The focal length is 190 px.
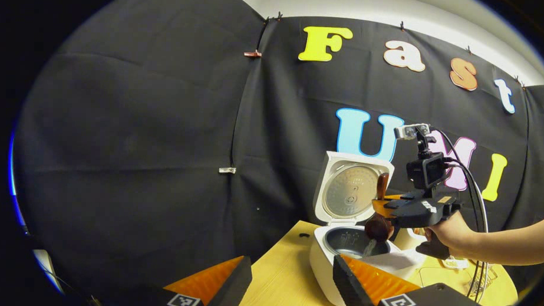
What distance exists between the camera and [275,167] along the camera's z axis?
0.975 meters

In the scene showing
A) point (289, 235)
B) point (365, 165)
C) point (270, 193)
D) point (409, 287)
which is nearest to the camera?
point (409, 287)

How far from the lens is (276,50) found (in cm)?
98.9

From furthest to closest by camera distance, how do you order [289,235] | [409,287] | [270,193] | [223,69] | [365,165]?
[270,193], [223,69], [289,235], [365,165], [409,287]

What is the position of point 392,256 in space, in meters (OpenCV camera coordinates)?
(0.277, 0.267, 0.306)

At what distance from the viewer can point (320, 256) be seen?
399 mm

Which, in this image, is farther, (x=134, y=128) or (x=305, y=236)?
(x=305, y=236)

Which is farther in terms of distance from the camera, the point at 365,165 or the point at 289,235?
the point at 289,235

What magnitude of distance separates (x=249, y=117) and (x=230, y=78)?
26.1cm

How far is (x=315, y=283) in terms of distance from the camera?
0.387 metres

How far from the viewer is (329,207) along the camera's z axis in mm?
531

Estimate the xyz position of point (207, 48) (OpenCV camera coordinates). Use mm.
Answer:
(-308, -556, 712)

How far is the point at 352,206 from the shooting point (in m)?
0.538

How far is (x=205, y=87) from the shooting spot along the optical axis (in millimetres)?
767

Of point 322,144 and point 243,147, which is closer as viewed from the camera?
point 322,144

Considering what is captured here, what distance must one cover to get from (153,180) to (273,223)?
688 mm

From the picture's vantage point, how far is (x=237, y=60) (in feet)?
2.974

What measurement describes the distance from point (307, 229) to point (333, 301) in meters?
0.476

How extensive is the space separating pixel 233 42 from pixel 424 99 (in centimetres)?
102.8

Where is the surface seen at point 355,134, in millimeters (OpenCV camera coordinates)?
(392, -106, 827)

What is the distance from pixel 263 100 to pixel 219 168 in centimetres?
47.1

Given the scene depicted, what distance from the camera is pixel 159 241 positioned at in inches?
23.49

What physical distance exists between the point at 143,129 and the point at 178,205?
15.00 inches
